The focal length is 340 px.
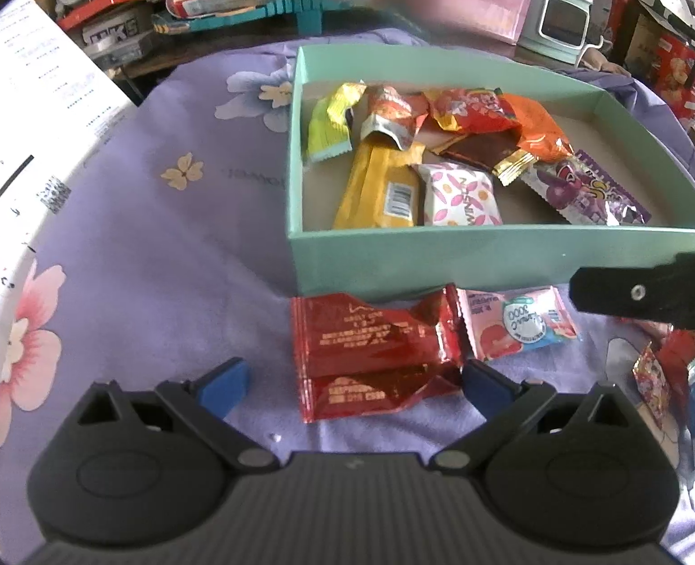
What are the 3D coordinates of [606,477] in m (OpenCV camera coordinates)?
(0.050, 0.038, 0.042)

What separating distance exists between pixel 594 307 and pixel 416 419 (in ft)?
0.303

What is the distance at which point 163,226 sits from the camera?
20.2 centimetres

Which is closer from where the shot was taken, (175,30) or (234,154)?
(234,154)

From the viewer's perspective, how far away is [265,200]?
0.214m

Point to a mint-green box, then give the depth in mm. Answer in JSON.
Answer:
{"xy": [484, 257], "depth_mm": 150}

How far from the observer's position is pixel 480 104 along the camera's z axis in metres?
0.253

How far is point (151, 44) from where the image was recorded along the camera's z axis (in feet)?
1.290

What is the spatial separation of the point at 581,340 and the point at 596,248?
0.185 ft

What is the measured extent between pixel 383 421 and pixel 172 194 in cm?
20.9

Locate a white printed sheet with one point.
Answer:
(44, 126)

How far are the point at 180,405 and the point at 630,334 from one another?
0.837ft

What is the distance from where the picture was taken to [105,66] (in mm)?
371

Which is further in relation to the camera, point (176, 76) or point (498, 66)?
point (176, 76)

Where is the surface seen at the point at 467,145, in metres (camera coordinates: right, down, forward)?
(0.094, -0.108, 0.236)

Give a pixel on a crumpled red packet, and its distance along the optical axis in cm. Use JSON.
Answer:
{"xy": [372, 356], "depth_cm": 13.3}

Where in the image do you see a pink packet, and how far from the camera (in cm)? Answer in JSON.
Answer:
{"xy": [516, 324], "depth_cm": 15.9}

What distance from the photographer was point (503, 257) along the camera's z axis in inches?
5.98

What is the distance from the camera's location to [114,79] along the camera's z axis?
0.382 meters

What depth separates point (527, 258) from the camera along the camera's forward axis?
15.5cm
